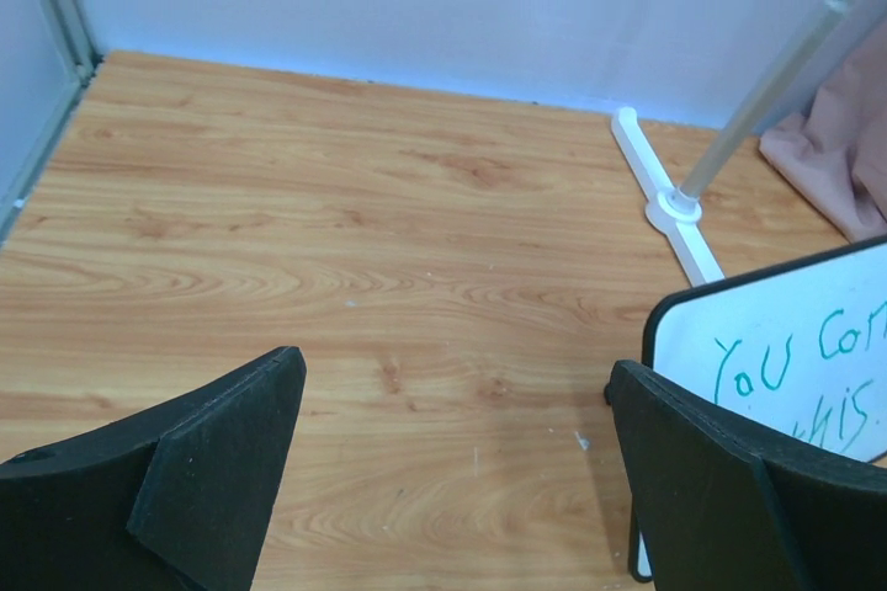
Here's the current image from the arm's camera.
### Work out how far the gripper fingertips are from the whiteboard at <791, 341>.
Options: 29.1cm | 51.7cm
29.1cm

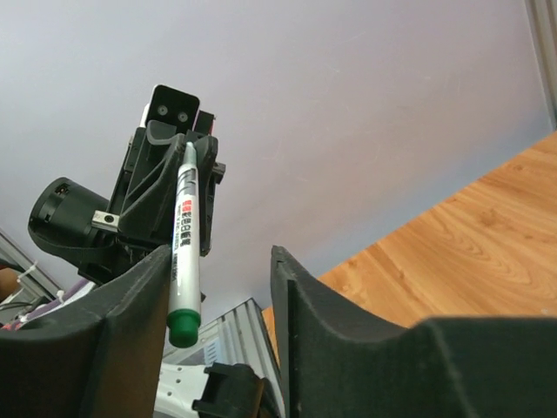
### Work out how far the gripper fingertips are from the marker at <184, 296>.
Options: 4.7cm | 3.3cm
3.3cm

